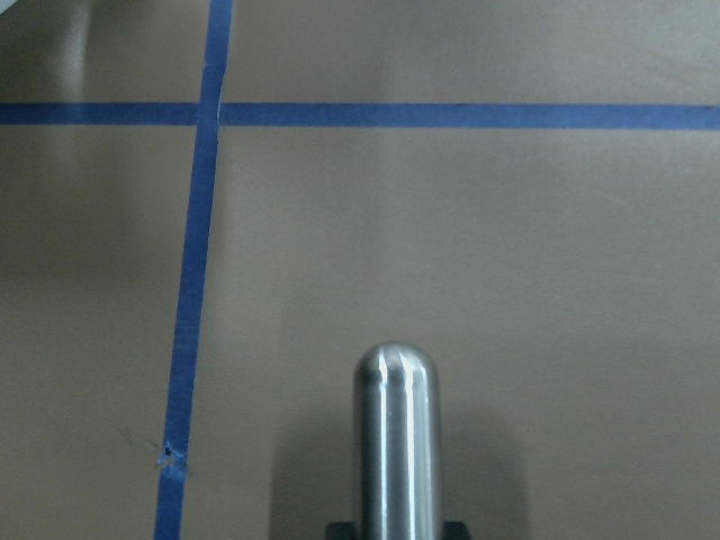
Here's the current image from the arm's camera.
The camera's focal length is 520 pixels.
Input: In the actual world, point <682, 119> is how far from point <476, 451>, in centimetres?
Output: My estimate is 14.0 cm.
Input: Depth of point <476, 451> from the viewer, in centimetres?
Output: It's about 17.9 cm away.
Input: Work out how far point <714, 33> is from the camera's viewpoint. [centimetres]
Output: Somewhere near 19.2 cm.
